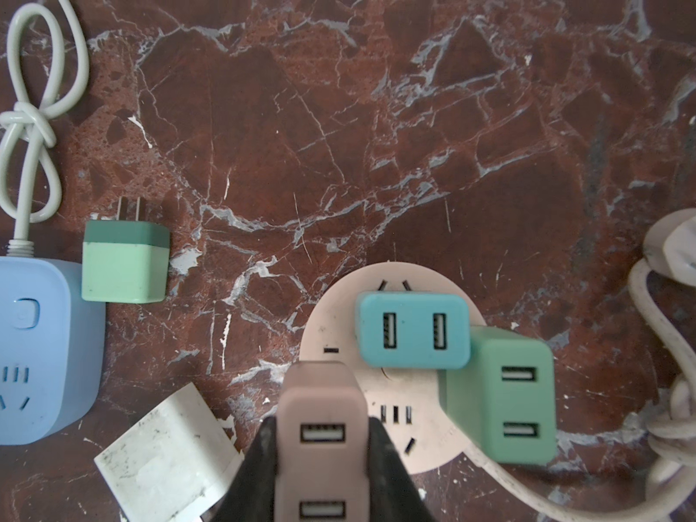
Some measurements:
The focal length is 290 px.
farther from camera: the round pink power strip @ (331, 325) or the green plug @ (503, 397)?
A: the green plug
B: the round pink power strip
B

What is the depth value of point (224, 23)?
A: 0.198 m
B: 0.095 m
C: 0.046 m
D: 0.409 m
A

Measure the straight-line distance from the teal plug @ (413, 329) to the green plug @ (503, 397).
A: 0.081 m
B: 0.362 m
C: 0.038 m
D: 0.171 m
C

